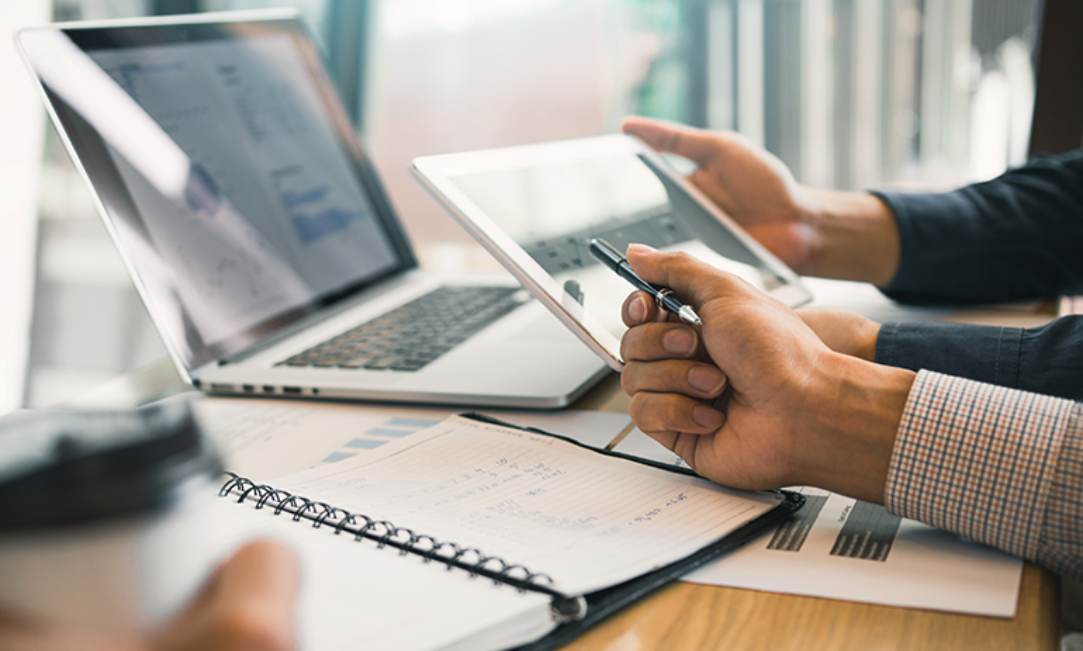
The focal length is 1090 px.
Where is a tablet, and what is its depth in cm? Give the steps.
Position in the image: (582, 210)
Endpoints: (411, 170), (808, 294)
Apparent span = sqrt((808 - 411)^2 + (294 - 170)^2) = 416 px
True span: about 22.3 cm
Distance from the camera = focal length * true span / apparent span = 1090 * 22.3 / 416 = 58.4 cm
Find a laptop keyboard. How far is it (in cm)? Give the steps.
Position in the image: (414, 329)
Endpoints: (279, 363), (521, 295)
Apparent span = sqrt((521 - 279)^2 + (363 - 295)^2) = 251 px
True span: about 15.1 cm
Distance from the camera = focal length * true span / apparent span = 1090 * 15.1 / 251 = 65.6 cm
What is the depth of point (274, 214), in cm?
69.9
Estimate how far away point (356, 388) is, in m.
0.572
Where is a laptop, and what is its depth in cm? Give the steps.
Position in the image: (279, 222)
Endpoints: (38, 28), (566, 404)
Apparent span = sqrt((566 - 38)^2 + (404 - 28)^2) = 648 px
True span: about 38.9 cm
Distance from the camera = focal length * true span / apparent span = 1090 * 38.9 / 648 = 65.4 cm
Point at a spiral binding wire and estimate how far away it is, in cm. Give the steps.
Position in the image: (390, 535)
Endpoints: (224, 484), (575, 599)
Apparent span = sqrt((575 - 224)^2 + (599 - 484)^2) = 369 px
True span: about 13.5 cm
Distance from the camera = focal length * true span / apparent span = 1090 * 13.5 / 369 = 39.9 cm
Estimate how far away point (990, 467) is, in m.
0.403
